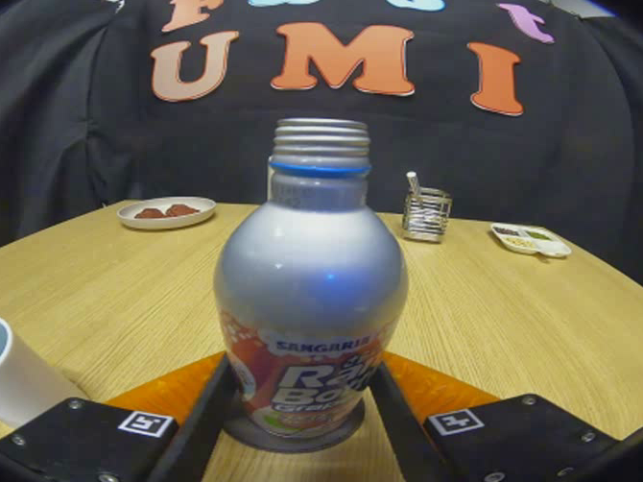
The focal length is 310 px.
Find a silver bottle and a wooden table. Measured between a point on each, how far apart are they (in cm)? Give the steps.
Silver bottle: pixel (311, 275), depth: about 8.7 cm
Wooden table: pixel (515, 323), depth: about 26.2 cm
Offset across the image: about 25.6 cm
Depth offset = 26.2 - 8.7 = 17.5 cm
Straight-line distance = sqrt(offset across the image^2 + depth offset^2) = sqrt(25.6^2 + 17.5^2) = 31.0 cm
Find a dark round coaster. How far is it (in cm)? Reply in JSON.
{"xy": [247, 435], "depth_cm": 14.0}
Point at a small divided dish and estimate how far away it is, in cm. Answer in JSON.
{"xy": [531, 240], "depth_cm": 50.2}
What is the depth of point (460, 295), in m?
0.331
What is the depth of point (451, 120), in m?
0.678
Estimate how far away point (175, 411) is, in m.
0.085
